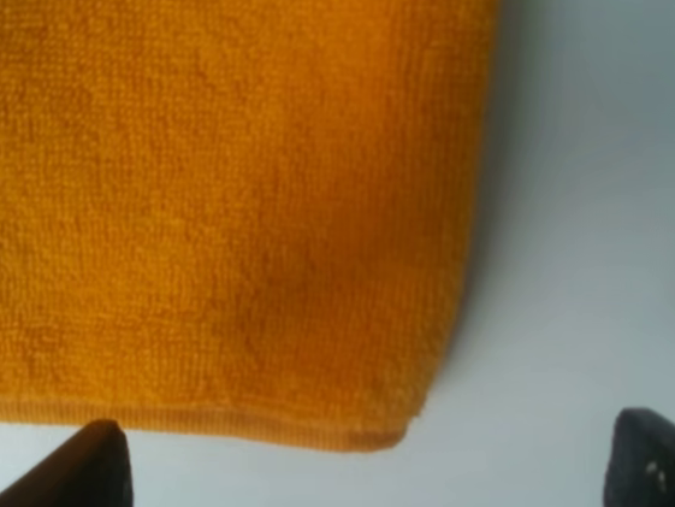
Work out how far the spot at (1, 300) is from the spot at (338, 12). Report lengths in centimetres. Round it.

8

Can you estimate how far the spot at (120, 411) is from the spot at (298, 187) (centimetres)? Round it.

6

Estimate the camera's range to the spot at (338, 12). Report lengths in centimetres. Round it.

13

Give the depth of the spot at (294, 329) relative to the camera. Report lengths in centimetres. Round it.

14

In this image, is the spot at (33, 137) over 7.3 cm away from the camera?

yes

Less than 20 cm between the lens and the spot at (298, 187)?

yes

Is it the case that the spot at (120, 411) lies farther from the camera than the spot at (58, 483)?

yes

